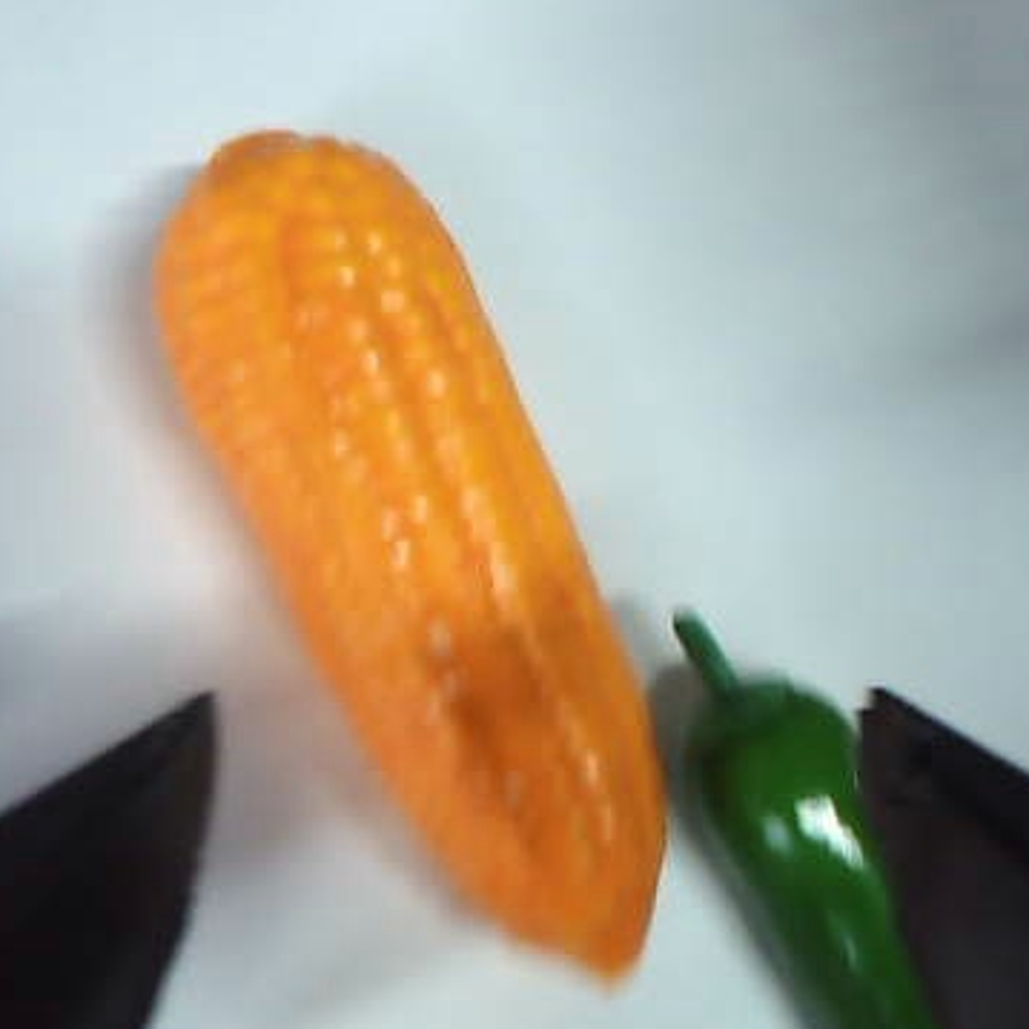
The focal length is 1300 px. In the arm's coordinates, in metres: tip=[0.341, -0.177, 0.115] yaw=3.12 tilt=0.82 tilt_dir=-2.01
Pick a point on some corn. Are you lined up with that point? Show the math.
Corn: pixel (402, 646)
Spot straight below the gripper: (312, 831)
Gap right in the picture ≈ 0.003 m
Gap up in the picture ≈ 0.022 m
Picture right, in the arm's axes = (cos(yaw), sin(yaw)) = (cos(3.12), sin(3.12)) = (-1.000, 0.022)
Picture up, in the arm's axes = (-sin(yaw), cos(yaw)) = (-0.022, -1.000)
Move = gap right · picture right + gap up · picture up = 0.003 · (-1.000, 0.022) + 0.022 · (-0.022, -1.000) = (-0.003, -0.022) m
Goal = tip + move = (0.341, -0.177) + (-0.003, -0.022) = (0.338, -0.199) m
Length of the move = √((-0.003)² + (-0.022)²) = 0.022 m
Lined up (within 0.02 m)? 0.022 ≥ 0.02, so no
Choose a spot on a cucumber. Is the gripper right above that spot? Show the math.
Cucumber: pixel (818, 889)
Spot straight below the gripper: (312, 831)
Gap right in the picture ≈ 0.074 m
Gap up in the picture ≈ -0.009 m
Picture right, in the arm's axes = (cos(yaw), sin(yaw)) = (cos(3.12), sin(3.12)) = (-1.000, 0.022)
Picture up, in the arm's axes = (-sin(yaw), cos(yaw)) = (-0.022, -1.000)
Move = gap right · picture right + gap up · picture up = 0.074 · (-1.000, 0.022) + (-0.009) · (-0.022, -1.000) = (-0.074, 0.011) m
Goal = tip + move = (0.341, -0.177) + (-0.074, 0.011) = (0.267, -0.166) m
Length of the move = √((-0.074)² + 0.011²) = 0.075 m
Lined up (within 0.02 m)? 0.075 ≥ 0.02, so no
